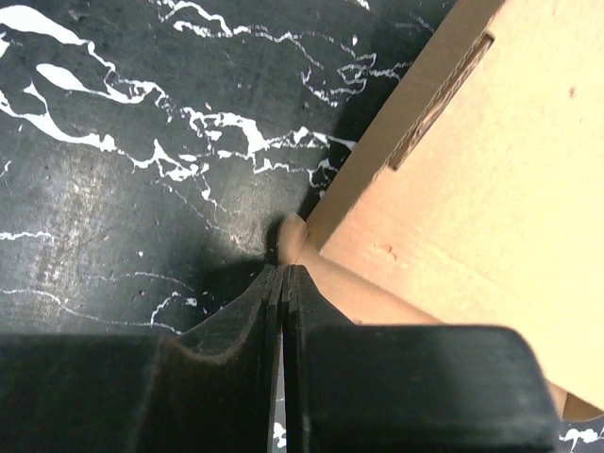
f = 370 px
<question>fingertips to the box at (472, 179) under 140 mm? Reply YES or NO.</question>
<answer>YES.</answer>
